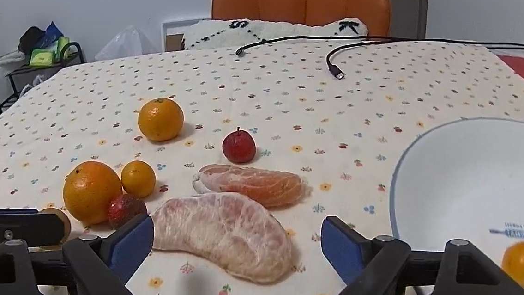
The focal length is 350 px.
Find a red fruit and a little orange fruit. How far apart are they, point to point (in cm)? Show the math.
Red fruit: pixel (239, 148), depth ≈ 25.5 cm
Little orange fruit: pixel (137, 177), depth ≈ 22.7 cm
Gap in the image plane ≈ 7.3 cm
Depth gap = 25.5 − 22.7 = 2.8 cm
Distance = √(gap in the image plane² + depth gap²) = √(7.3² + 2.8²) = 7.8 cm
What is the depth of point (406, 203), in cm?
16.0
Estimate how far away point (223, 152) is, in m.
0.275
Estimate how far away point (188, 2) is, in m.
1.643
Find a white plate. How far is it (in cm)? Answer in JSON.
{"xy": [485, 181], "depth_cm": 19.0}
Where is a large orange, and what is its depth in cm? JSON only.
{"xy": [93, 183], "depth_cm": 20.5}
